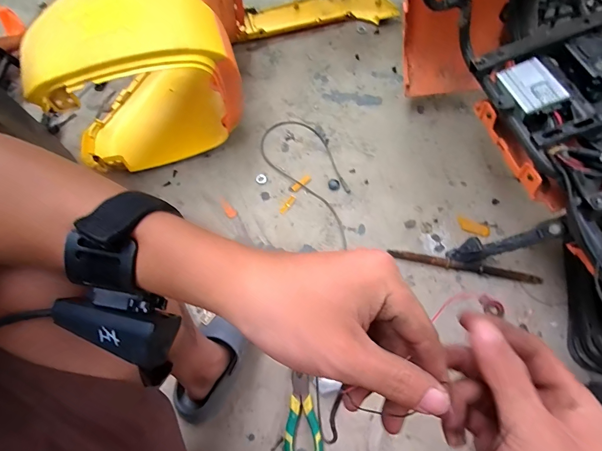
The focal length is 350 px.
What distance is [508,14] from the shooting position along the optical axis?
60.5 cm

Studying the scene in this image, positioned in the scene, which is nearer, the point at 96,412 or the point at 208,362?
the point at 96,412

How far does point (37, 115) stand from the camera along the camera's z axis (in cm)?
78.6

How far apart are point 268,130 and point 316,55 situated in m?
0.26

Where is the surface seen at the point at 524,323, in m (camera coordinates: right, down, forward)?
(0.406, 0.179, 0.632)

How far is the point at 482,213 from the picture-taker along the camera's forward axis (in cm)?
71.8

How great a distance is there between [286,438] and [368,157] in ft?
1.85

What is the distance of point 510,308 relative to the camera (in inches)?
25.35

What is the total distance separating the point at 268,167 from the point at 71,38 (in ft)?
1.31

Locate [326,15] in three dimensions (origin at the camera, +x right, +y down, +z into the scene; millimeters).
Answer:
(69, -566, 933)

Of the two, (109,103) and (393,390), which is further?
(109,103)

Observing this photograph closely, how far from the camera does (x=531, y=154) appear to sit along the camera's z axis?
533mm

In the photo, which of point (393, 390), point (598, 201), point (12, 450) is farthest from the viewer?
point (598, 201)

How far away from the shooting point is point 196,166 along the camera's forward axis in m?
0.76

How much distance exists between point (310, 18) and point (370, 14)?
0.16 m

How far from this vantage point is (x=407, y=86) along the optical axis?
0.77 metres

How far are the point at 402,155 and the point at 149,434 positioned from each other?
67.8 cm

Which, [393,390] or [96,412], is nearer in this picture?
[393,390]

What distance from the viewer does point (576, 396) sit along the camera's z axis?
0.18 m

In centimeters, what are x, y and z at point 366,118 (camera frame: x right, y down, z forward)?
(15.5, -25.3, 81.7)

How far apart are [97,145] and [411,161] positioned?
0.68 metres

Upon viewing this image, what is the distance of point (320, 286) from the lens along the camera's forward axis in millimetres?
164

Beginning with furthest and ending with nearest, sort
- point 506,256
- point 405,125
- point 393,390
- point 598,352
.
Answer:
point 405,125
point 506,256
point 598,352
point 393,390
